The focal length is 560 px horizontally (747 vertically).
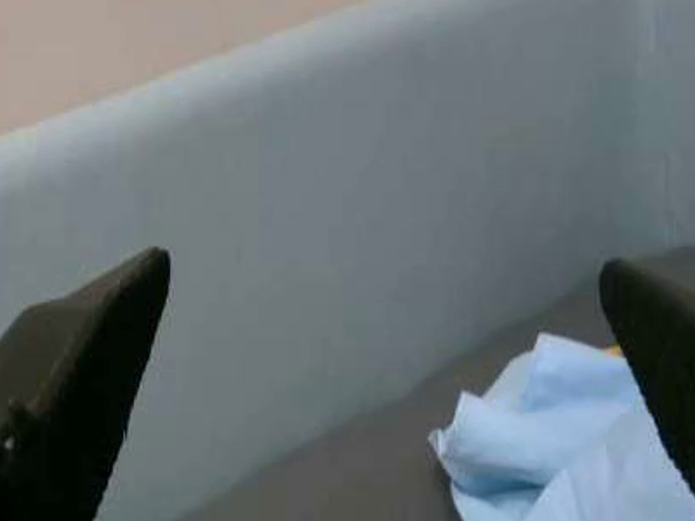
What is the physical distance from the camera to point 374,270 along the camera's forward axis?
2.302ft

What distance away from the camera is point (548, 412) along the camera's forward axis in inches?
19.83

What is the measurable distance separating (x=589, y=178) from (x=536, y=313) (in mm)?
169

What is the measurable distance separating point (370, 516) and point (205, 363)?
0.773 ft

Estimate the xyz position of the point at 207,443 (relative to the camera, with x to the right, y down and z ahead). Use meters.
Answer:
(-0.168, 0.165, 0.664)

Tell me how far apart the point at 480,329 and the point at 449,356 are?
5.7cm

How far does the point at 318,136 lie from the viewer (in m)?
0.659

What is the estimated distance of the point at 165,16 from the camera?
64.1cm

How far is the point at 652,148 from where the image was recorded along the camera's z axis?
0.815m

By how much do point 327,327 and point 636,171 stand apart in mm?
488

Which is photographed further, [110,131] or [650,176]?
[650,176]

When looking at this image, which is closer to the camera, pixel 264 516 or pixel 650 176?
pixel 264 516

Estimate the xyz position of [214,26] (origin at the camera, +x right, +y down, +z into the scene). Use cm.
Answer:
(-15.7, -20.4, 66.1)

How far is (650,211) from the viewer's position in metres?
0.840

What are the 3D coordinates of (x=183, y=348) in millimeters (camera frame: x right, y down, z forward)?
(-187, 76, 635)

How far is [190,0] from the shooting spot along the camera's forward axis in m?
0.646

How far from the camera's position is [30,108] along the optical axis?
0.621 meters

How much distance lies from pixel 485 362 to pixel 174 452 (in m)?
0.387

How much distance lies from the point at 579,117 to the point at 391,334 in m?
0.342

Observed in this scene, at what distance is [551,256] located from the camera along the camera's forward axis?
80.2 centimetres
